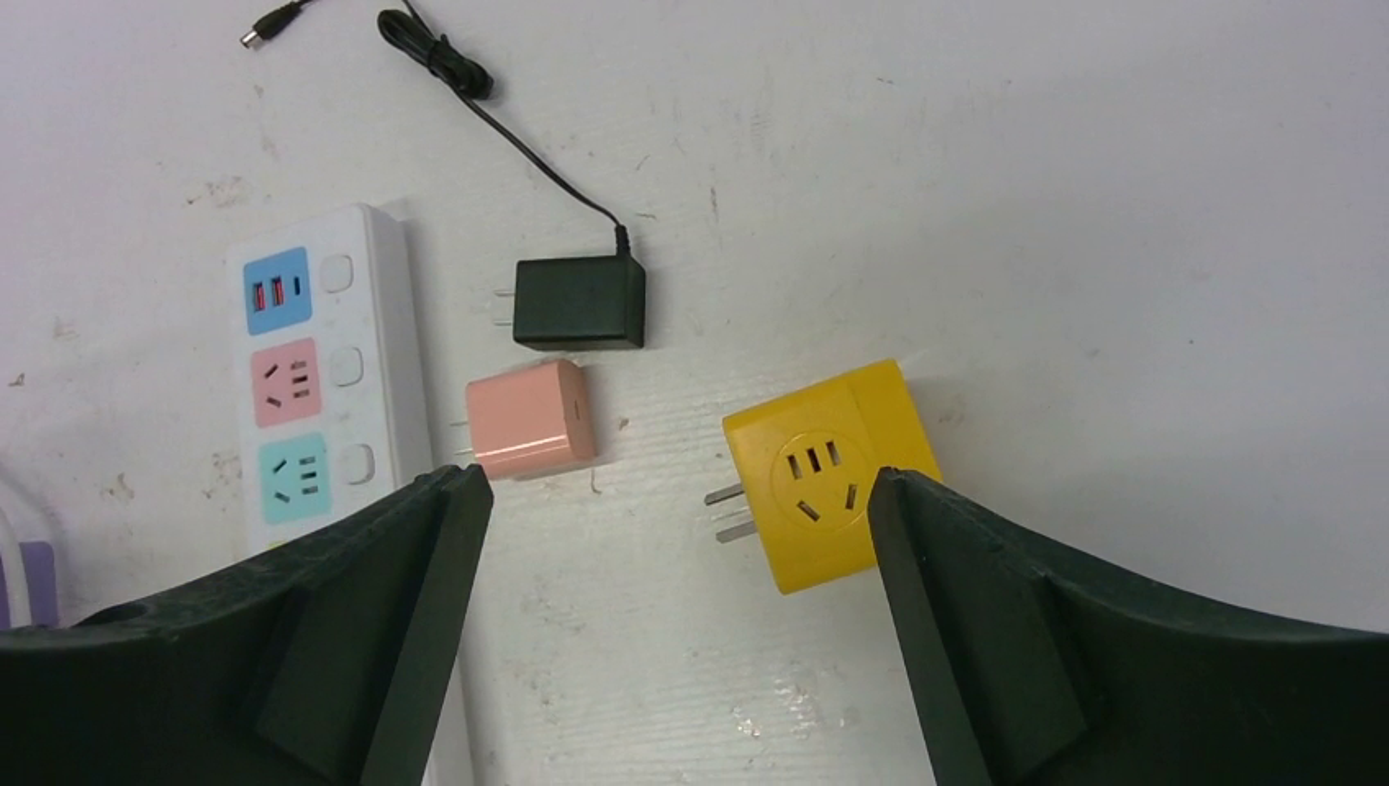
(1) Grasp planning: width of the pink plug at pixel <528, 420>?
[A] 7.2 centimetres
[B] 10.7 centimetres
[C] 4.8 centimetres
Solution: C
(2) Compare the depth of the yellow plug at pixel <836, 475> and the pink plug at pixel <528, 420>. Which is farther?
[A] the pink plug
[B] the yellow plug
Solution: A
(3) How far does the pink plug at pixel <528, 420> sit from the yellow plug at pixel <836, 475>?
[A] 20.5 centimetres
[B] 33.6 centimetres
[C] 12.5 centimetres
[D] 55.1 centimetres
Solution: C
